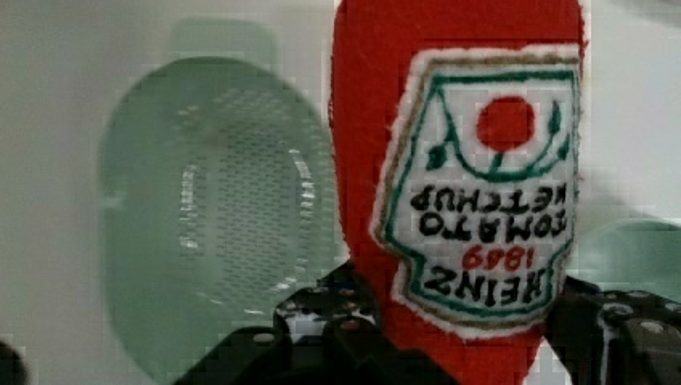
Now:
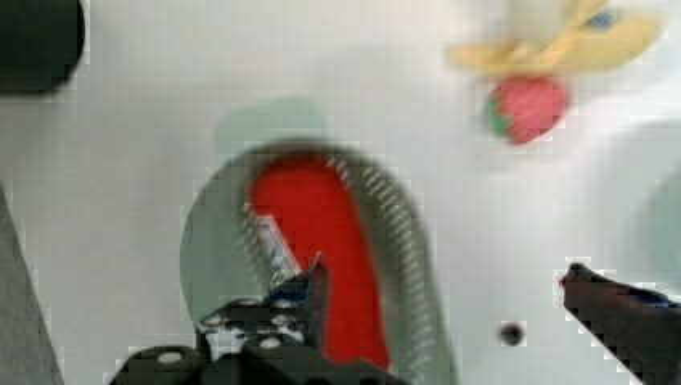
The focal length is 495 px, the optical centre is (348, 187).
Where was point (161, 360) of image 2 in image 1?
on the gripper
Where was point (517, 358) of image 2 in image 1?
out of view
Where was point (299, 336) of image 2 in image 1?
on the gripper
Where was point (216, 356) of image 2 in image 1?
on the gripper
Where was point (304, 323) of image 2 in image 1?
on the gripper
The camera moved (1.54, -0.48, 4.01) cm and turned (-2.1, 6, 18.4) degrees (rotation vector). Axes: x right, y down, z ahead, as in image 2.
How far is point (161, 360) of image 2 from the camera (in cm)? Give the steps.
Match in image 1: it moves with the camera, so can't triangulate
Depth ≈ 9.5 cm
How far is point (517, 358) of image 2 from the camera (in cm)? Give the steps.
Match in image 1: out of view, so can't triangulate
Depth ≈ 37.1 cm
